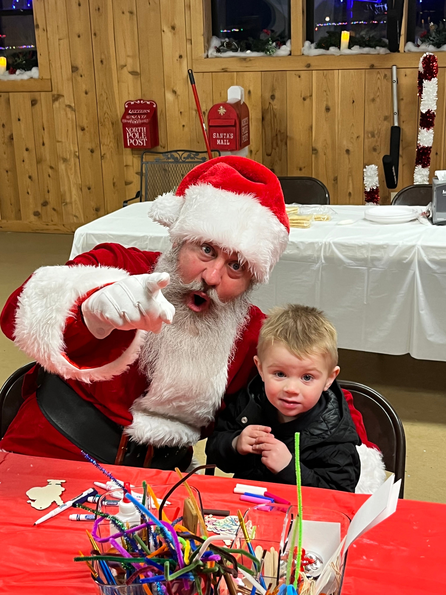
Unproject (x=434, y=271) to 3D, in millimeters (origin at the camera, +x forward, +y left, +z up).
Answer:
(2621, -892, 109)

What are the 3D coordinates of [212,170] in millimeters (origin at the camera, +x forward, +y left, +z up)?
(1556, 26, 318)

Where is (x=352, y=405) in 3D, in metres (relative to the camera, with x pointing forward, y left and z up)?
(1.48, -0.31, -0.26)

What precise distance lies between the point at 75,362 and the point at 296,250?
172 cm

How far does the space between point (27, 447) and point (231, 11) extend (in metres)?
4.64

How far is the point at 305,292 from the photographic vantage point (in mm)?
2854

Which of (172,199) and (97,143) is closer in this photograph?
(172,199)

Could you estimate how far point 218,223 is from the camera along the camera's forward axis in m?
1.42

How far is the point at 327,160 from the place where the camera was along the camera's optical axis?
5.07 meters

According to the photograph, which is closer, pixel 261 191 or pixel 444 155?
pixel 261 191

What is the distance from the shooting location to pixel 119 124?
18.2 feet

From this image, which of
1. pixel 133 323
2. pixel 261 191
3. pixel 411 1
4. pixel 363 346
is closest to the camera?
pixel 133 323

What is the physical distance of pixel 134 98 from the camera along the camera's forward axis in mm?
5445

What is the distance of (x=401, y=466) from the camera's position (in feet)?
4.74

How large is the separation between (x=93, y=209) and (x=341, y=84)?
252 cm

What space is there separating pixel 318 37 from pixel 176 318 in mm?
4168

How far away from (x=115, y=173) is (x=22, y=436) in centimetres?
452

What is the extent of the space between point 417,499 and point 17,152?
4.99 meters

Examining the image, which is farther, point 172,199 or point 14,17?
point 14,17

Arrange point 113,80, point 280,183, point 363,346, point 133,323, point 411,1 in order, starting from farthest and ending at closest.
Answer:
point 113,80 > point 411,1 > point 280,183 > point 363,346 > point 133,323

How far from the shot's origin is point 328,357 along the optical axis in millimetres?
1414

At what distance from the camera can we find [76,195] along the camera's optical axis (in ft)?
19.2

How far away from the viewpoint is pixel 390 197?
198 inches
